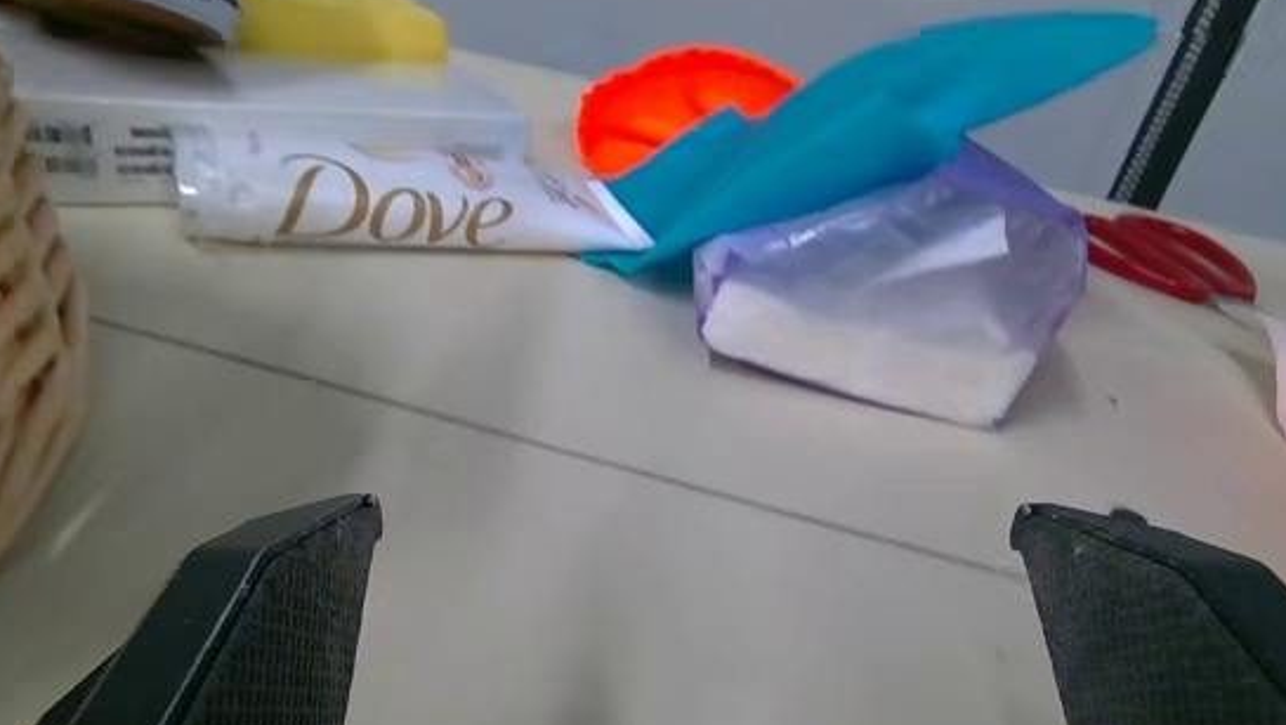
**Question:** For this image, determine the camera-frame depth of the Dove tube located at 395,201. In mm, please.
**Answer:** about 300mm

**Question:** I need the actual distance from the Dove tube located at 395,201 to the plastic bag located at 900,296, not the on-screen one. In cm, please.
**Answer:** about 16cm

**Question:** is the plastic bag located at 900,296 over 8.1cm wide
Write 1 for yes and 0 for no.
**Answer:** 0

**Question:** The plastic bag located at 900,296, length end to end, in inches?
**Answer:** about 3in

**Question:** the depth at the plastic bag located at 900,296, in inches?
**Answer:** about 10in

